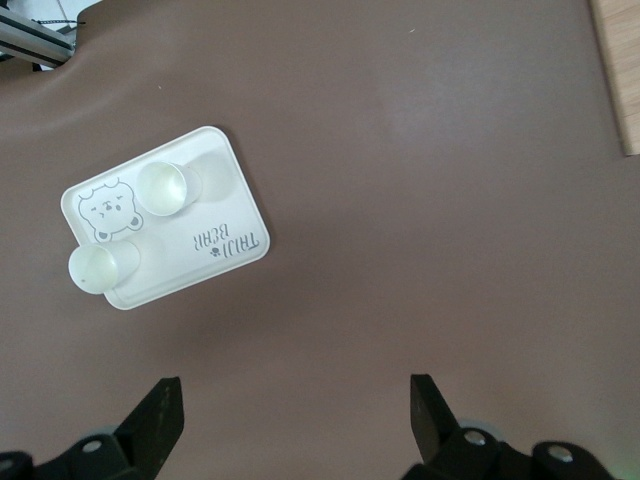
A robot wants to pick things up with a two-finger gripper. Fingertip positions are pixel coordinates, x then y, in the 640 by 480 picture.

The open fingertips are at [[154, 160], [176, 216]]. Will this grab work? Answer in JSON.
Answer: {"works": true}

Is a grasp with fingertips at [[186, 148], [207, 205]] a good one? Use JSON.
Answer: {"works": false, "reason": "slips"}

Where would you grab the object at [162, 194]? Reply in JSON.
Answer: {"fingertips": [[166, 157], [177, 216]]}

